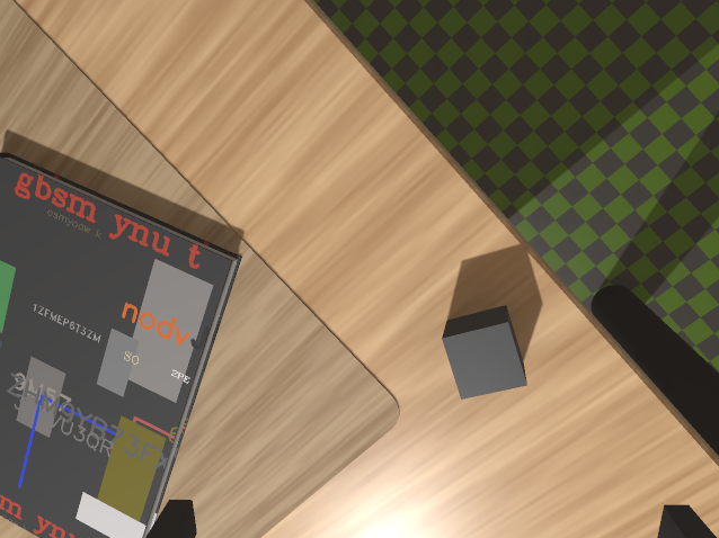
[request] Which is farther out, the book located at <96, 353> or the spot at <516, 110>?
[reply] spot at <516, 110>
[request] Which is closer to where the photo was taken from, the cube located at <484, 352> or the spot at <489, 104>?
[reply] cube located at <484, 352>
[request] What depth would a depth sensor at the camera report for the spot at <611, 496>? Answer in centimeters. A rough figure will do.
[reply] 27
[request] I'm trying to figure out if the spot at <187, 29> or the spot at <407, 57> is closer to the camera. Which?
[reply] spot at <187, 29>
[request] Need depth of the spot at <271, 217> from the camera. Answer in centimeters. A rough figure will do.
[reply] 28
[request] How far does the spot at <289, 441> lie from the point of view of this shot? Answer in centimeters. A rough figure will do.
[reply] 30
[request] Estimate the true distance between the book located at <96, 353> and the spot at <611, 496>. Answer in centimeters. A rough figure will do.
[reply] 28
